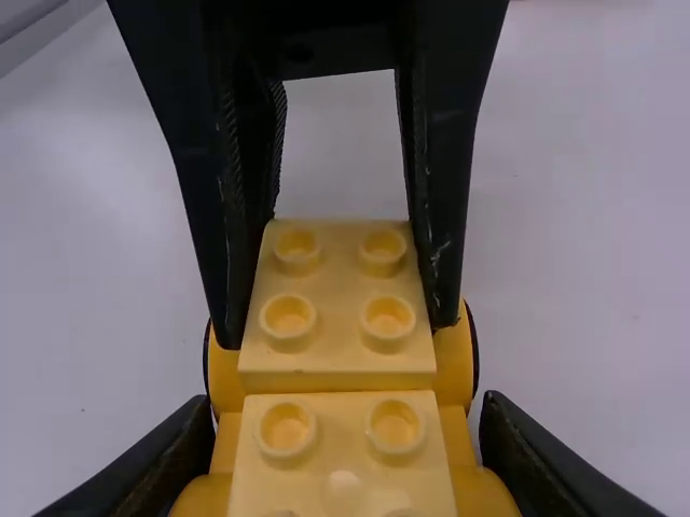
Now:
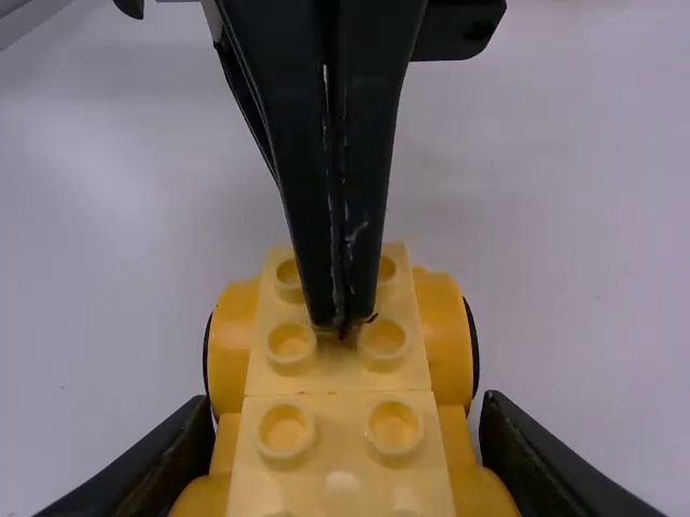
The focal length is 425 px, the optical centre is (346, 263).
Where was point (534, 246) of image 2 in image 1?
[556, 254]
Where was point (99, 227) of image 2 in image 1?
[115, 237]
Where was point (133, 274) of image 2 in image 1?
[148, 284]
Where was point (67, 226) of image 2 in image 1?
[83, 236]
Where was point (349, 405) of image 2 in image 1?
moved
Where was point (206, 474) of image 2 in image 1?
on the gripper
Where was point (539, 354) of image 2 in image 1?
[565, 369]
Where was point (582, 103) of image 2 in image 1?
[603, 105]
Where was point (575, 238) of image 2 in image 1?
[599, 246]
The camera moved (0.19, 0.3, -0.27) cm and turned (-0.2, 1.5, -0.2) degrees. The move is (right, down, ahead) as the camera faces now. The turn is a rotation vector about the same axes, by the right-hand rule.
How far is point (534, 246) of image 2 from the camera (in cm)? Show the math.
Same point in image 1: (556, 254)
Lens distortion: small
With the camera's turn undone = (556, 254) rotated by (0.2, -1.5, 0.2) degrees = (542, 253)
Disparity in x = 542 - 534 = 8 px, too small to triangulate
Depth by eye ≈ 14.8 cm
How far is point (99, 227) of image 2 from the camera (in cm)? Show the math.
Same point in image 1: (115, 237)
Lens distortion: small
With the camera's turn undone = (115, 237) rotated by (0.2, -1.5, 0.2) degrees = (100, 234)
Disparity in y = 234 - 227 = 7 px, too small to triangulate
Depth by eye ≈ 16.6 cm
